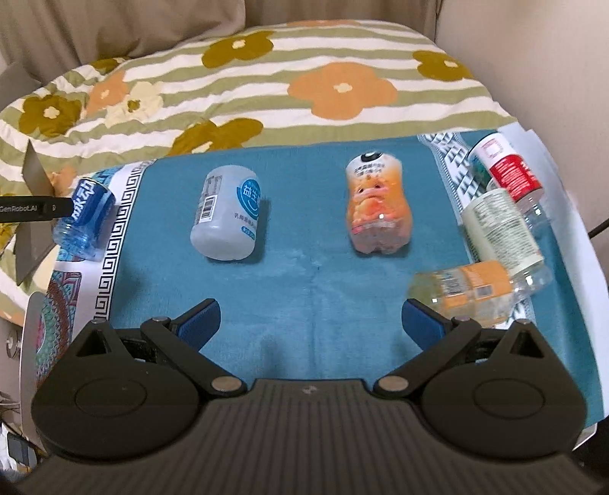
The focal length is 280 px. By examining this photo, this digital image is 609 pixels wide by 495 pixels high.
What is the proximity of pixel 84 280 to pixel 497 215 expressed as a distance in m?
0.450

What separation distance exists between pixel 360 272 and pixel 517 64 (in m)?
0.934

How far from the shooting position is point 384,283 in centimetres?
25.0

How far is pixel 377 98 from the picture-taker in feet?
2.132

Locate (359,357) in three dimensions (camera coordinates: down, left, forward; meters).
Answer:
(0.102, -0.042, 0.220)

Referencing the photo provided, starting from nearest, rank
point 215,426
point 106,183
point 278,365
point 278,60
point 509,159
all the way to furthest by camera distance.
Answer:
point 215,426 < point 278,365 < point 509,159 < point 106,183 < point 278,60

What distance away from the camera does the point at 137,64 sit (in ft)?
2.678

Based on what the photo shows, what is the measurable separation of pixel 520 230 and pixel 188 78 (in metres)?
0.956

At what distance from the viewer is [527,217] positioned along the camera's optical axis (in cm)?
24.0

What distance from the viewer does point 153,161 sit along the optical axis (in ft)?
1.153

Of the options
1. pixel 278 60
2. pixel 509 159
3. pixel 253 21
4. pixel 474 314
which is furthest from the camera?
pixel 253 21

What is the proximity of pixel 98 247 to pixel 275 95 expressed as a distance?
22.51 inches

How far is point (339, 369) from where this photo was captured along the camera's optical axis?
0.216 m

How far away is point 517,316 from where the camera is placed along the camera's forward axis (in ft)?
0.729

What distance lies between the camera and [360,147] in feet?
1.093

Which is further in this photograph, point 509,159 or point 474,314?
point 509,159

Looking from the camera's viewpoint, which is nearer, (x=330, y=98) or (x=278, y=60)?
(x=330, y=98)

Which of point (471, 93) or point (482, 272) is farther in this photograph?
point (471, 93)

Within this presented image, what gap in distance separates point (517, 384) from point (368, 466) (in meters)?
0.040

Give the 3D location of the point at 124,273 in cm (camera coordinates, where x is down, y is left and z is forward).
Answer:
(4.2, 20.5, 26.5)

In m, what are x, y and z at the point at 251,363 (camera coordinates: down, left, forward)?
(0.109, 0.049, 0.222)

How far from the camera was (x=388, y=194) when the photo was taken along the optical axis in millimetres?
229

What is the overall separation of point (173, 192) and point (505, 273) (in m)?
0.356
